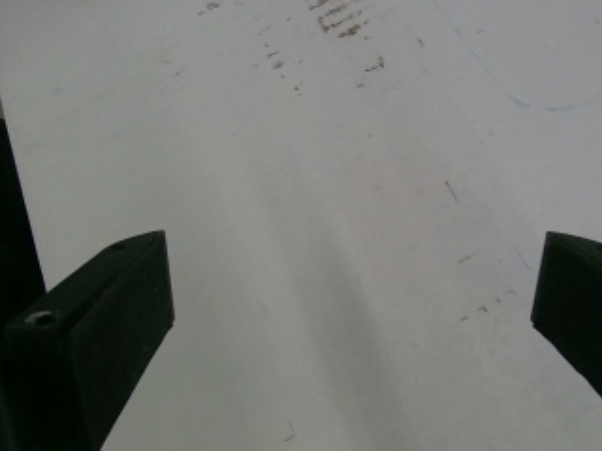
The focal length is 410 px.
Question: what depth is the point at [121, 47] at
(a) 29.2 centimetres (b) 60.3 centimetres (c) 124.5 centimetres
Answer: a

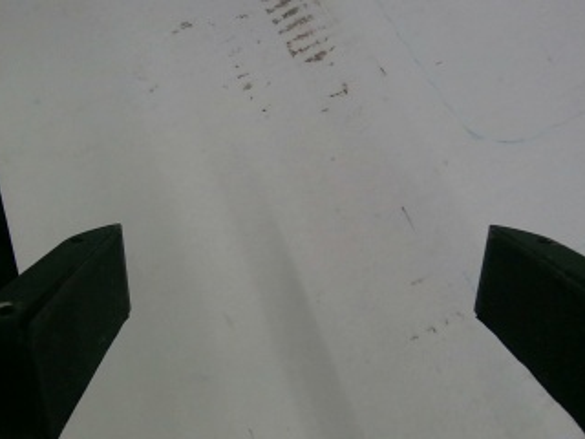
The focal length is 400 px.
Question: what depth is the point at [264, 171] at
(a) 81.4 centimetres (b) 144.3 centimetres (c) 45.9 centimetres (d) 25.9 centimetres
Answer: d

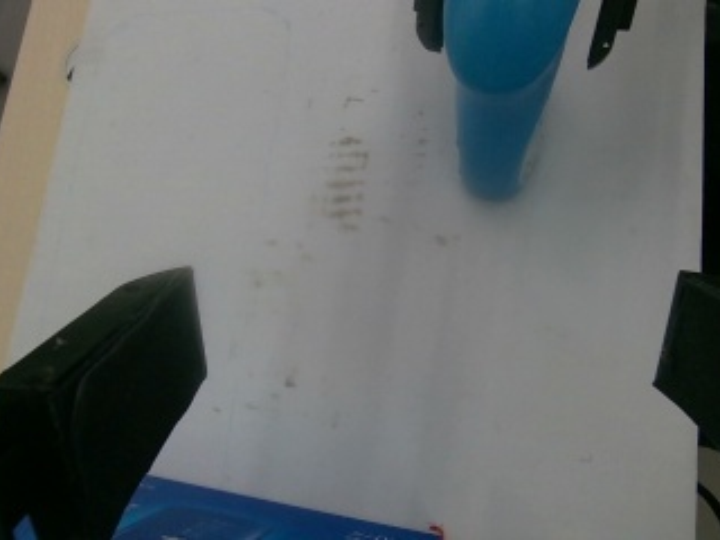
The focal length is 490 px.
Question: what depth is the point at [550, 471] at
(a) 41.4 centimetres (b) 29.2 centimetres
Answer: b

